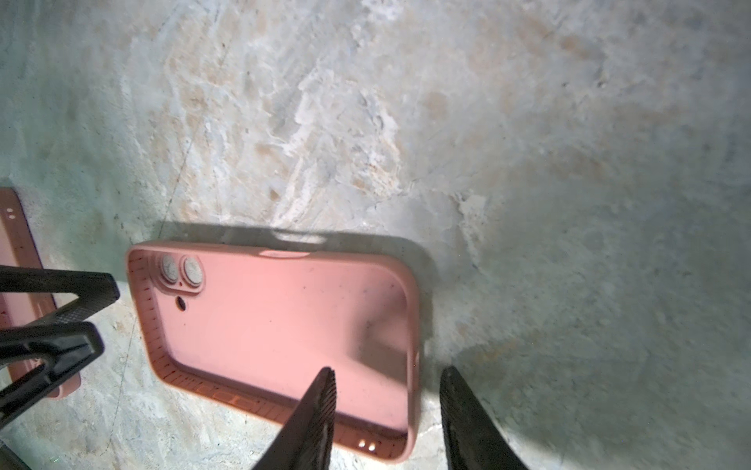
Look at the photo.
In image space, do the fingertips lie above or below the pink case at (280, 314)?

below

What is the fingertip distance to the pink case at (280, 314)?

roughly 5.2 centimetres

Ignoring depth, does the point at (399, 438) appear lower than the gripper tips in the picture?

yes

